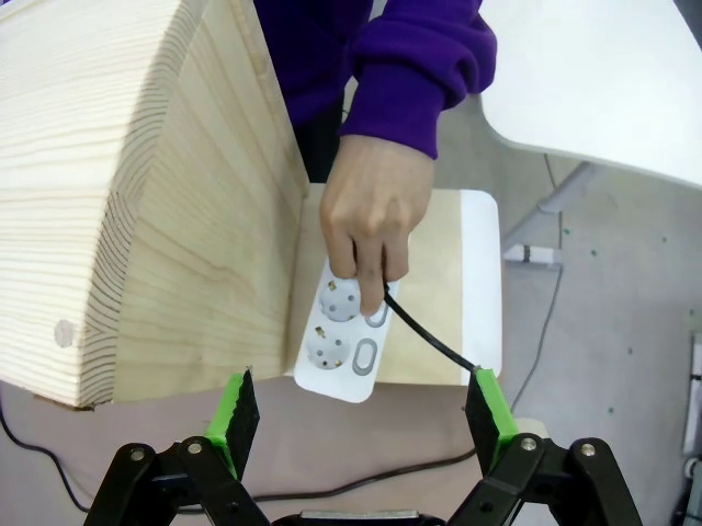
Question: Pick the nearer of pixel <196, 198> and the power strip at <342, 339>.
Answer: pixel <196, 198>

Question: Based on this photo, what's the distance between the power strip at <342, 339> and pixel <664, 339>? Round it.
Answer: 158cm

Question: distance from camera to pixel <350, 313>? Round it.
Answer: 32cm

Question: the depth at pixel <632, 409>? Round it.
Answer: 118cm

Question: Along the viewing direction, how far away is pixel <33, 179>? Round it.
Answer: 10cm

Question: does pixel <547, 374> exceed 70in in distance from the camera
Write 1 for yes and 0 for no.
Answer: 0

